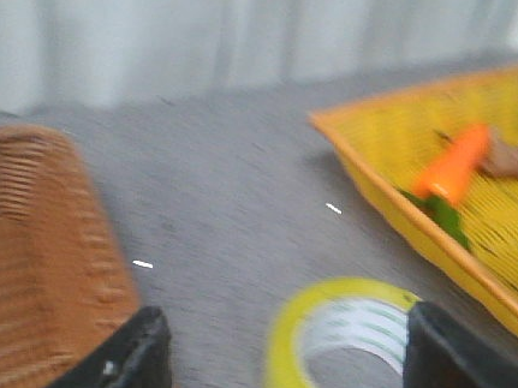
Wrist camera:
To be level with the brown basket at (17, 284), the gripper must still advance 23.7cm.
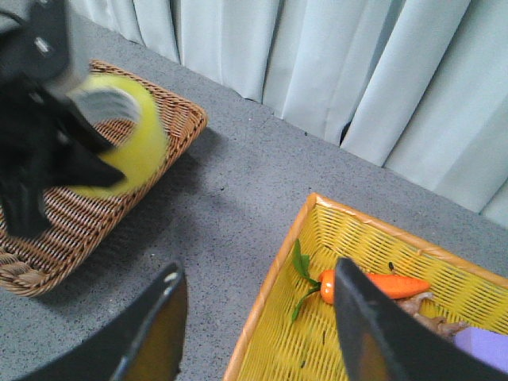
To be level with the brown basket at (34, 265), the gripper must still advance 30.4cm.
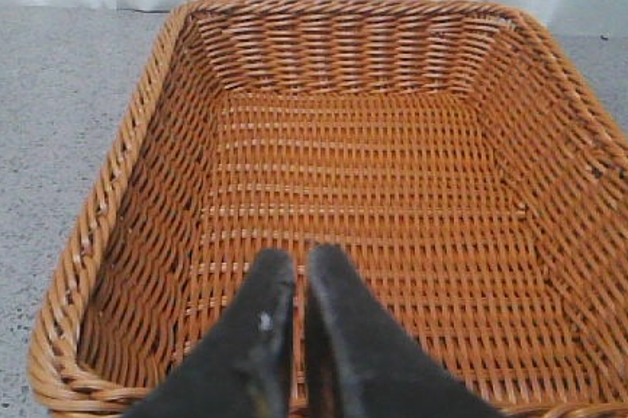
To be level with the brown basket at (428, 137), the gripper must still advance 31.2cm.
